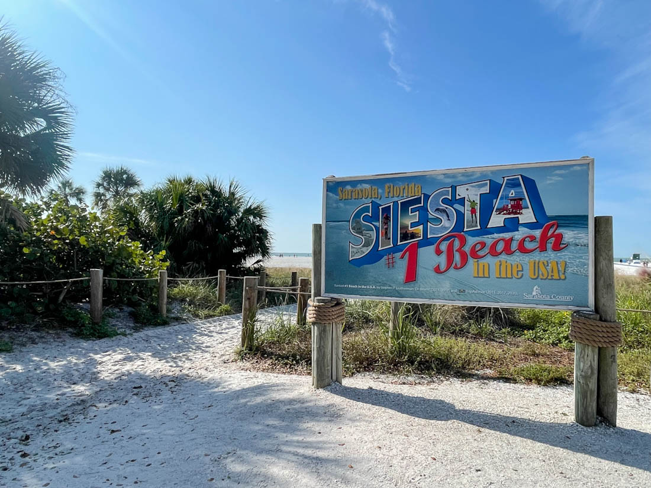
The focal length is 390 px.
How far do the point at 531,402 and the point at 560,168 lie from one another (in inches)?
89.2

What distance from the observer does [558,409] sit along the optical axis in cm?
363

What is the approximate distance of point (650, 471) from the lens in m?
2.52

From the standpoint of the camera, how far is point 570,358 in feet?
18.1

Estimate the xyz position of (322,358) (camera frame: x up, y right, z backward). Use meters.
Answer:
(-1.18, -0.03, -4.01)

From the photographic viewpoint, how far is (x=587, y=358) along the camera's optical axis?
3219 mm

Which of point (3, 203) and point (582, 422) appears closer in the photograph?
point (582, 422)

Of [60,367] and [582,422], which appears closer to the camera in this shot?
[582,422]

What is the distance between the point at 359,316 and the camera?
23.6ft

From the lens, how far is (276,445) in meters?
2.79

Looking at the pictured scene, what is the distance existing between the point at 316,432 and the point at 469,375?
98.8 inches

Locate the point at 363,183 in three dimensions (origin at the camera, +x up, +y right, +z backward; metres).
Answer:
(0.62, 0.38, -3.97)

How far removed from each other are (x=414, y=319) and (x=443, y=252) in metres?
3.69

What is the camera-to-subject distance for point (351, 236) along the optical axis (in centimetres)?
405

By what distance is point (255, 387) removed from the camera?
165 inches

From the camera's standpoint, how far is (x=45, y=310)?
280 inches

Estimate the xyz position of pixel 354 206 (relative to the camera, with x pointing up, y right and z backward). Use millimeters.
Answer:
(384, 296, -4016)

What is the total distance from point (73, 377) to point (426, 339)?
466 cm

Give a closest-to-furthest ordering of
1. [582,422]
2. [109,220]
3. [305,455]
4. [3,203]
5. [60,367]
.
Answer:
[305,455] < [582,422] < [60,367] < [3,203] < [109,220]

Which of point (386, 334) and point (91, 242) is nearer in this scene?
point (386, 334)

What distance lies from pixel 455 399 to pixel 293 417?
5.42 feet

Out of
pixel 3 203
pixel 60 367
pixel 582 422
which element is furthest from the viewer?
pixel 3 203

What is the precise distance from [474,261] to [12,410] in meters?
4.69
